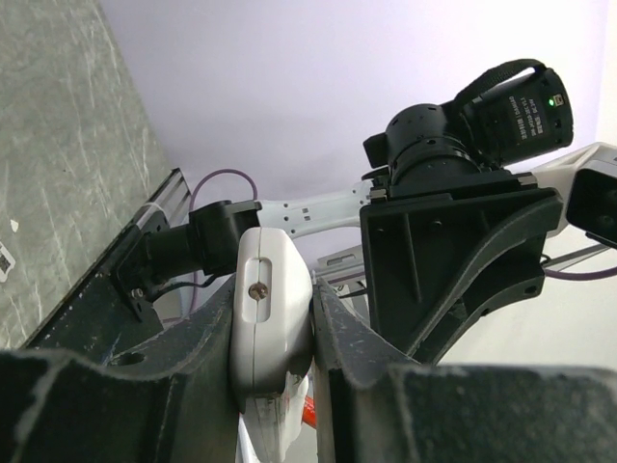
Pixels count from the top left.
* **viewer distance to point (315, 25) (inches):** 27.5
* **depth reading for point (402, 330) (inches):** 7.7
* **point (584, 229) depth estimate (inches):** 9.5
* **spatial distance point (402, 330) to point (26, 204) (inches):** 12.7
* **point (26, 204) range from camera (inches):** 13.4
